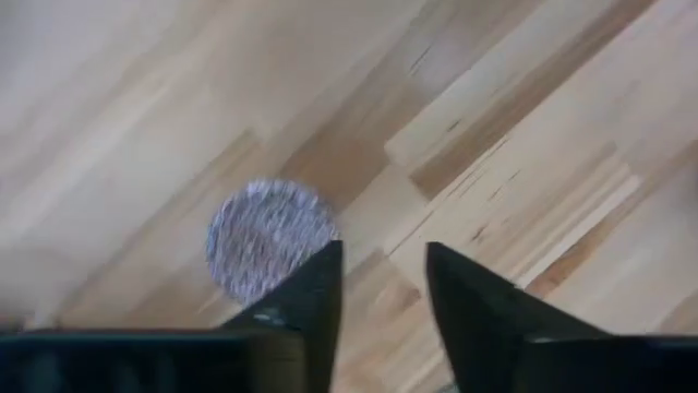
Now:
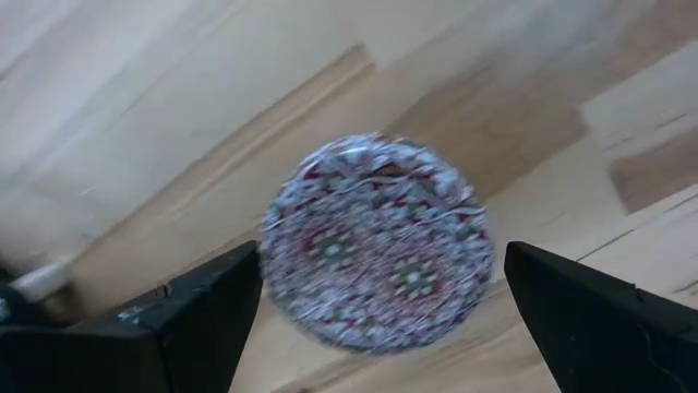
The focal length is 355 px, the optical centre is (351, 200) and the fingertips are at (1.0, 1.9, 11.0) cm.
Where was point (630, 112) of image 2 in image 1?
[414, 142]
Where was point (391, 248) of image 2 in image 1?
[280, 238]
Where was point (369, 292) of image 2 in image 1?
[273, 265]
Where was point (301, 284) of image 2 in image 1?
[234, 269]
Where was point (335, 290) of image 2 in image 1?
[254, 269]
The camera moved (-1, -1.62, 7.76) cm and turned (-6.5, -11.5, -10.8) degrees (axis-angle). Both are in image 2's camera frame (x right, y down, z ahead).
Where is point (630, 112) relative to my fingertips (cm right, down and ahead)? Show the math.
In image 1: (414, 142)
Lens distortion: small
Without the rotation = (414, 142) rotated by (6.5, 11.5, 10.8) degrees = (508, 116)
Parallax in x = 508 - 630 = -122 px
Pixels from centre = 508 - 351 = 157 px
Depth = (focal length × move right - pixels from centre × move ahead) / parallax = (355 × (-1) - 157 × 7.76) / (-122) = (-355 - 1218.32) / (-122) = -1573.32 / (-122) = 12.9 cm
Right of the camera ≈ 10.3 cm
Down from the camera ≈ -3.3 cm
From the fingertips = (right, down, depth) - fingertips = (10.3, -3.3, 12.9) - (1.0, 1.9, 11.0) = (9.3, -5.2, 1.9) cm
Would closing now pinch that exact spot? no
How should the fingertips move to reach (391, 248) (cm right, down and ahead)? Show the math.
In image 1: (280, 238)
Lens distortion: small
Without the rotation = (280, 238) rotated by (6.5, 11.5, 10.8) degrees = (350, 190)
Parallax in y = 190 - 248 = -58 px
Pixels from centre = 190 - 200 = -10 px
Depth = (focal length × move down - pixels from centre × move ahead) / parallax = (355 × (-1.62) - (-10) × 7.76) / (-58) = (-575.1 - (-77.6)) / (-58) = -497.5 / (-58) = 8.6 cm
Right of the camera = (x - centre x) × depth / focal length = (391 - 351) × 8.6 / 355 = 1.0 cm
Down from the camera = (y - centre y) × depth / focal length = (248 - 200) × 8.6 / 355 = 1.2 cm
From the fingertips = (right, down, depth) - fingertips = (1.0, 1.2, 8.6) - (1.0, 1.9, 11.0) = (0.0, -0.7, -2.4) cm
Would closing now pinch that exact spot? maybe
